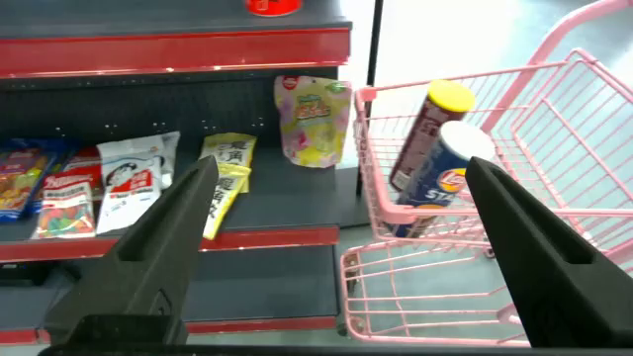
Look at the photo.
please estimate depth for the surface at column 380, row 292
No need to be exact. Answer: about 1108 millimeters
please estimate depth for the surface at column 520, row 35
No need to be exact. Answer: about 2477 millimeters
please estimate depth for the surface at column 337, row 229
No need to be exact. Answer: about 685 millimeters
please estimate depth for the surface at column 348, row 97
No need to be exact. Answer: about 698 millimeters
